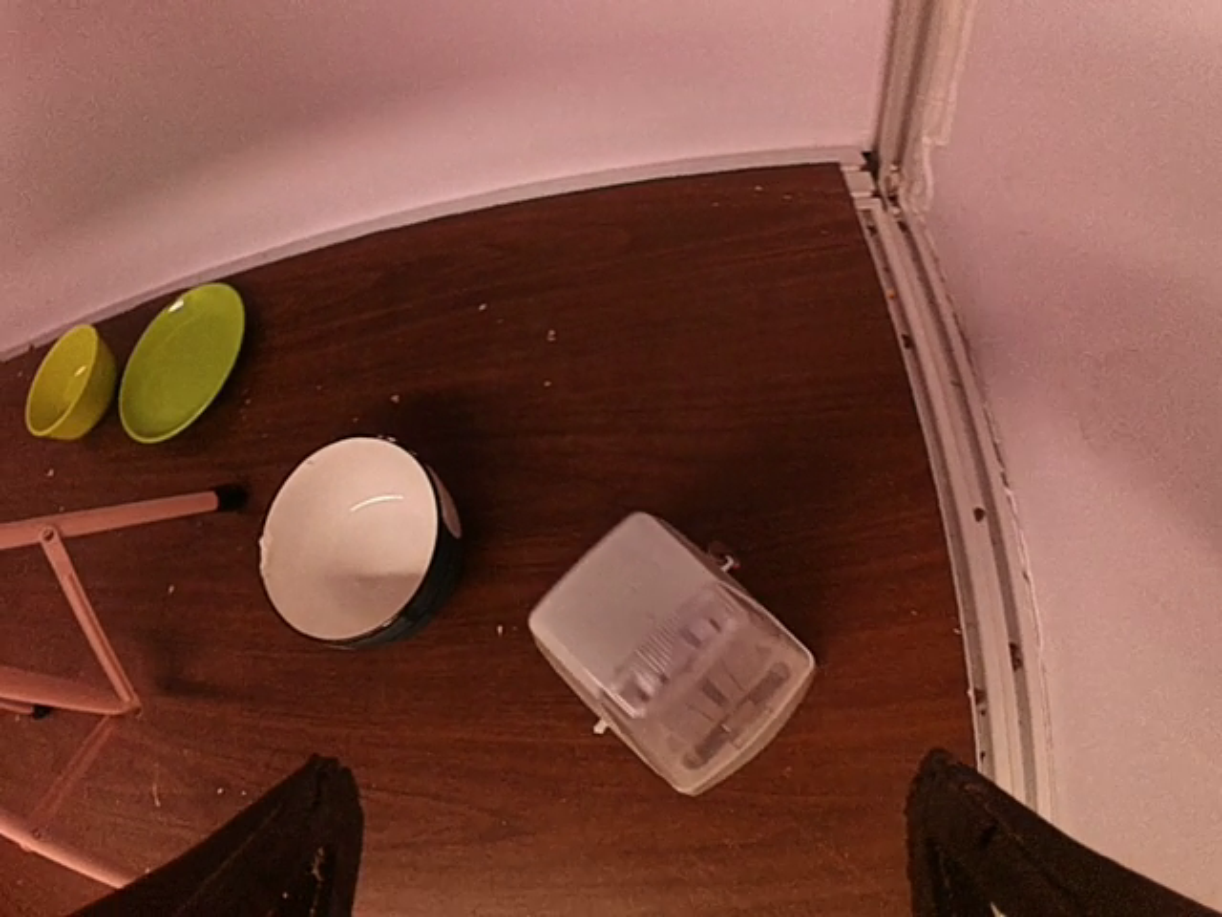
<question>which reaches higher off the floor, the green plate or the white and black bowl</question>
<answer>the white and black bowl</answer>
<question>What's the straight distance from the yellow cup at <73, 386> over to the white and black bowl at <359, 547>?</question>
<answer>about 41.6 centimetres</answer>
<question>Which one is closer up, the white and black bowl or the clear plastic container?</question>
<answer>the clear plastic container</answer>
